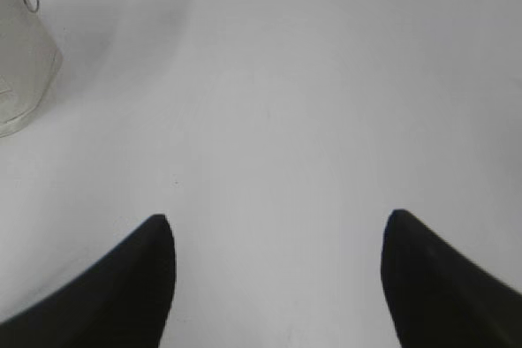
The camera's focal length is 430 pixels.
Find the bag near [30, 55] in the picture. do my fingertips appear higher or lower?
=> Lower
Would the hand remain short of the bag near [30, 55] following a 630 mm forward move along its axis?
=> No
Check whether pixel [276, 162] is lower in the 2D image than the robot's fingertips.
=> No
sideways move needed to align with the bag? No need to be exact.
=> 210 mm to the left
